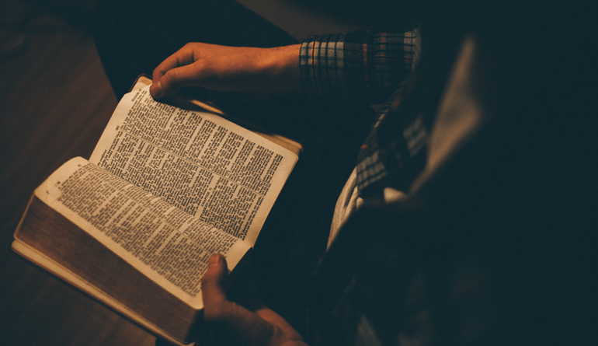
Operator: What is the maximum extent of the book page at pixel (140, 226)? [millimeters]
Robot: around 200 mm
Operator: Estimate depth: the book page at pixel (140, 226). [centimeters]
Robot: around 31.6 cm
